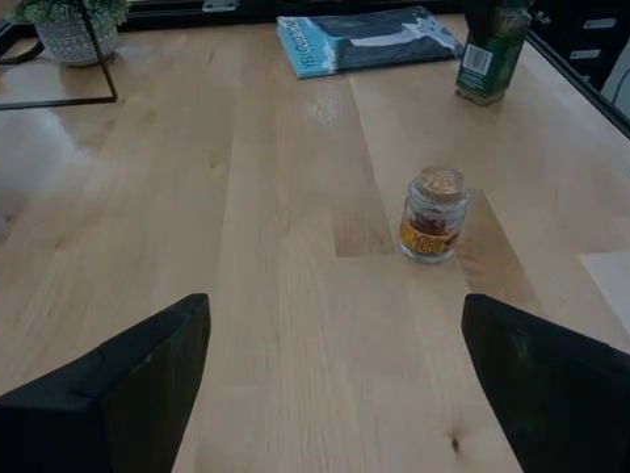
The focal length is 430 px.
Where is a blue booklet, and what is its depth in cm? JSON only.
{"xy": [369, 38], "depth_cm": 55.1}
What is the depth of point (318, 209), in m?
0.338
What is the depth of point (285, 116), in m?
0.438
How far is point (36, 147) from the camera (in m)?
0.416
